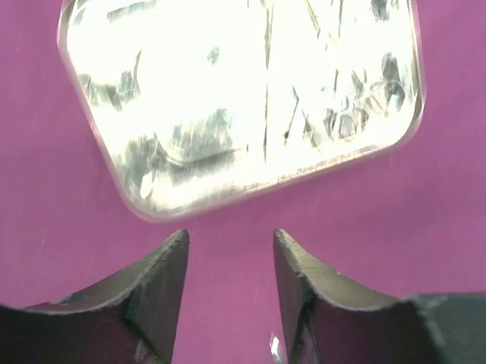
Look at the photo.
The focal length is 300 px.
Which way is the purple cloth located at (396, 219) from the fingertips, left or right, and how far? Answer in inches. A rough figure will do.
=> From here, 6 in to the right.
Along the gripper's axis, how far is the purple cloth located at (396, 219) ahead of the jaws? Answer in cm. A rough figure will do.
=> Close to 7 cm.
